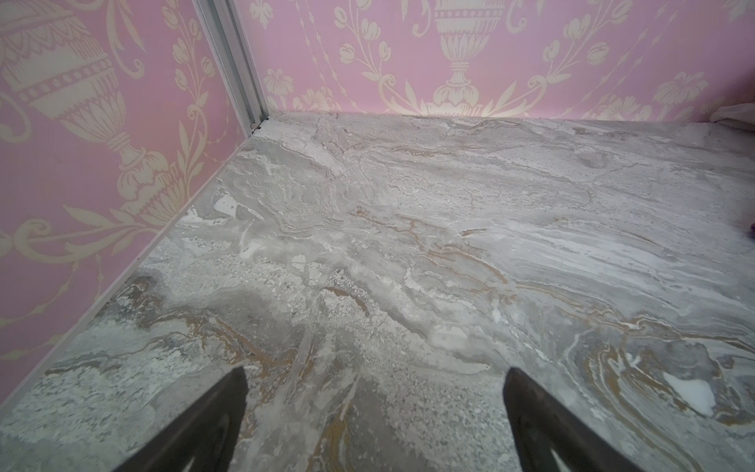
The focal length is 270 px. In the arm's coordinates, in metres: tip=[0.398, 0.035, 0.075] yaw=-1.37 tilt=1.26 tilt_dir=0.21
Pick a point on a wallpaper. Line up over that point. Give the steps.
Wallpaper: at (119, 123)
Going straight down, the gripper lands at: (375, 428)
Offset right in the picture ≈ -0.248 m
Offset up in the picture ≈ 0.228 m
Picture right, in the arm's axes = (cos(yaw), sin(yaw)) = (cos(-1.37), sin(-1.37)) = (0.199, -0.980)
Picture up, in the arm's axes = (-sin(yaw), cos(yaw)) = (0.980, 0.199)
Move = offset right * picture right + offset up * picture up = -0.248 * (0.199, -0.980) + 0.228 * (0.980, 0.199) = (0.174, 0.288) m
New position = tip + move = (0.398, 0.035) + (0.174, 0.288) = (0.572, 0.323) m
Length of the move = sqrt(0.174^2 + 0.288^2) = 0.336 m
Lined up before the move (within 0.02 m)? 0.336 >= 0.02, so no
